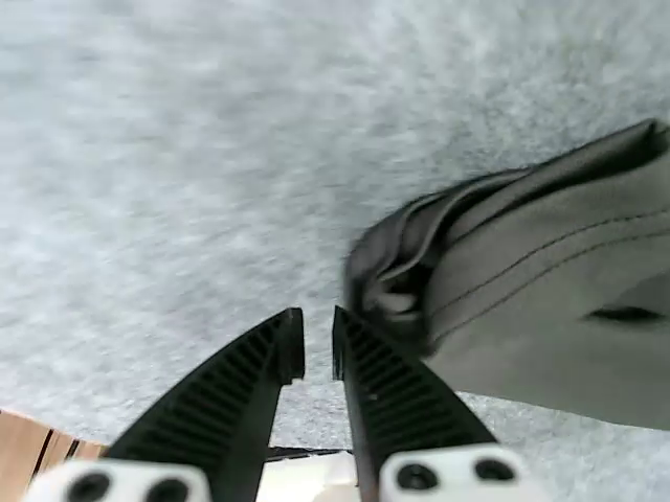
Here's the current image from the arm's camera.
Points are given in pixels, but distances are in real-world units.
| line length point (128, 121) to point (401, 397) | 8.7 cm. |
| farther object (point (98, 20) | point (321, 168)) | Point (321, 168). |
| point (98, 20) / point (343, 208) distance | 7.3 cm. |
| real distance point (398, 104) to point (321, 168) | 2.6 cm. |
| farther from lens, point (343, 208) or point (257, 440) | Point (343, 208). |
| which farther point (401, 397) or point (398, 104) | Point (398, 104). |
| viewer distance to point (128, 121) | 11.3 cm. |
